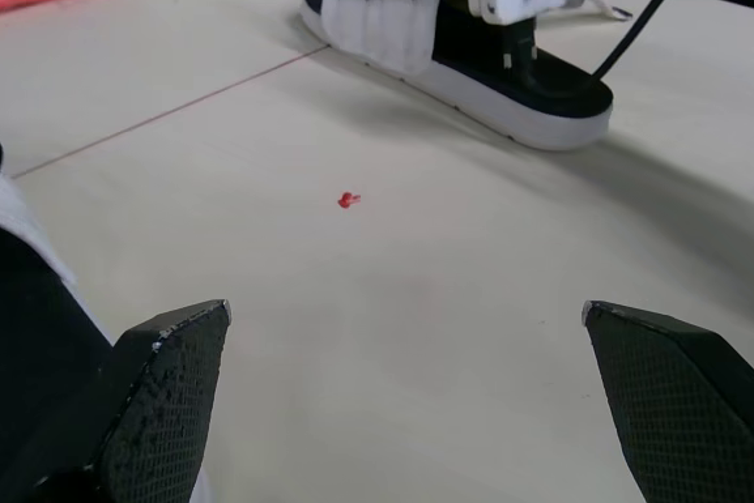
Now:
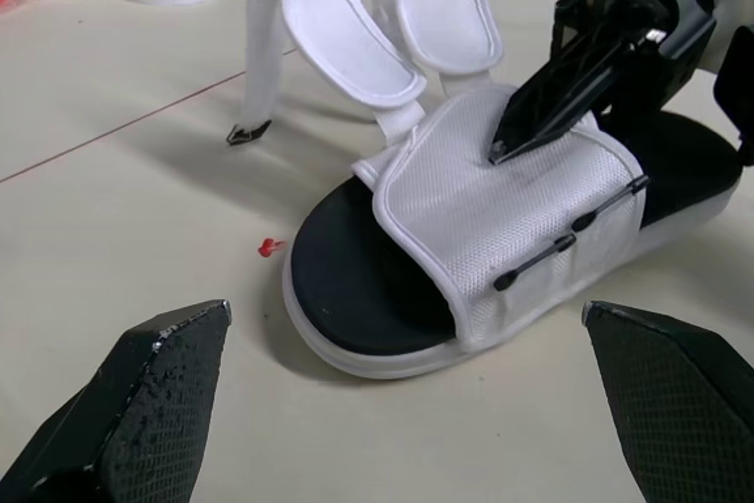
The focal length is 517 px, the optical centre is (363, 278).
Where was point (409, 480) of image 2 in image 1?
[472, 397]
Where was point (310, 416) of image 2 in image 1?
[384, 339]
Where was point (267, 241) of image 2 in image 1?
[345, 194]
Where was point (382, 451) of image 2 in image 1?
[448, 372]
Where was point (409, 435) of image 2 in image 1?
[472, 361]
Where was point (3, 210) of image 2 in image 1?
[118, 158]
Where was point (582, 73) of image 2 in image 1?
moved
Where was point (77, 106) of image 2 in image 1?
[177, 73]
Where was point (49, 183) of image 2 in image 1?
[155, 137]
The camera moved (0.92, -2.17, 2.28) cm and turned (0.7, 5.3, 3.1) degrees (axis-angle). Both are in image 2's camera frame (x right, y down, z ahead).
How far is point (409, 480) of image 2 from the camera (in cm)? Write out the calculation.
In image 1: (472, 397)
Lens distortion: small
With the camera's turn undone = (472, 397) rotated by (-0.7, -5.3, -3.1) degrees = (429, 397)
Shift in y = 397 - 480 = -83 px
Pixels from centre = 397 - 278 = 119 px
Depth = (focal length · move down - pixels from centre · move ahead) / shift = (517 · (-2.17) - 119 · 2.28) / (-83) = (-1121.89 - 271.32) / (-83) = -1393.21 / (-83) = 16.8 cm
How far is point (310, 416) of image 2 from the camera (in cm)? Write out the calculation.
In image 1: (384, 339)
Lens distortion: small
With the camera's turn undone = (384, 339) rotated by (-0.7, -5.3, -3.1) degrees = (340, 345)
Shift in y = 345 - 416 = -71 px
Pixels from centre = 345 - 278 = 67 px
Depth = (focal length · move down - pixels from centre · move ahead) / shift = (517 · (-2.17) - 67 · 2.28) / (-71) = (-1121.89 - 152.76) / (-71) = -1274.65 / (-71) = 18.0 cm
